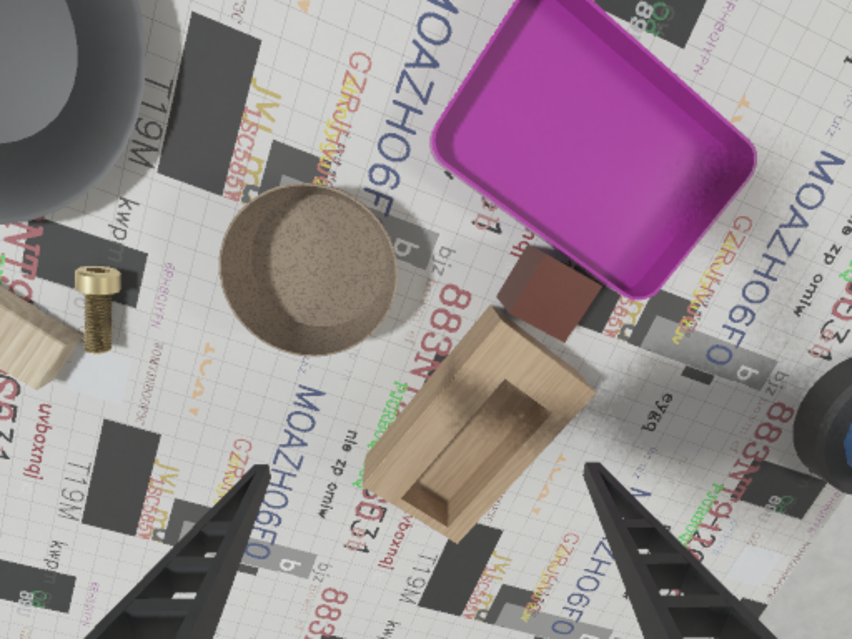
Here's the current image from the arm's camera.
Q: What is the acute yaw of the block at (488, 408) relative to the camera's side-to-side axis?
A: approximately 52°
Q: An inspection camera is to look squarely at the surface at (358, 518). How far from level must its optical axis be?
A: approximately 90°
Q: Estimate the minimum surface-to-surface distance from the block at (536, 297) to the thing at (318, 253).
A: approximately 55 mm
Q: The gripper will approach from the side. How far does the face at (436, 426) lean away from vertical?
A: approximately 90°
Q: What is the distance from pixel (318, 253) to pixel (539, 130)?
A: approximately 126 mm
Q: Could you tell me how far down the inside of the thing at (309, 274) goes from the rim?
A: approximately 29 mm
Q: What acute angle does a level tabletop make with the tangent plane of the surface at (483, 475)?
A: approximately 87°
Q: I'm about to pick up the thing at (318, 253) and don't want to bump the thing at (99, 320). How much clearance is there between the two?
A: approximately 60 mm
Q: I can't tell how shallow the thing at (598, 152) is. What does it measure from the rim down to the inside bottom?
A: approximately 18 mm
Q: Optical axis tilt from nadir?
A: approximately 17°
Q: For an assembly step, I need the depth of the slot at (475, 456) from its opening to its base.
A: approximately 20 mm
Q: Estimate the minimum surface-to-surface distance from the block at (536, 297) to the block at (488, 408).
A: approximately 5 mm
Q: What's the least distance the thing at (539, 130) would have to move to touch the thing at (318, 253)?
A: approximately 38 mm
